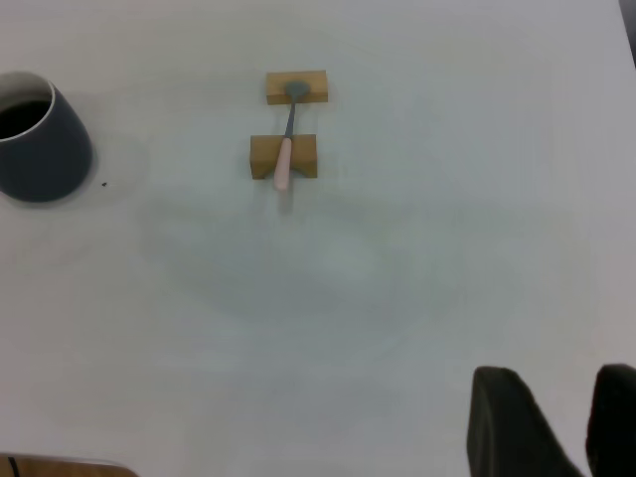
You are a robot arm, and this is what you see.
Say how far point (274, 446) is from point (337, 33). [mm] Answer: 421
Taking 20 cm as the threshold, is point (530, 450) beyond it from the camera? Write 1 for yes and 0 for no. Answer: 0
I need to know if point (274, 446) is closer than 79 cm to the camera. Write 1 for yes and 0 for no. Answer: 1
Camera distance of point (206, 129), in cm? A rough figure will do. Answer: 58
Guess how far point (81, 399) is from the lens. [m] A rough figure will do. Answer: 0.46
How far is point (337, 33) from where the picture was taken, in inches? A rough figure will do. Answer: 25
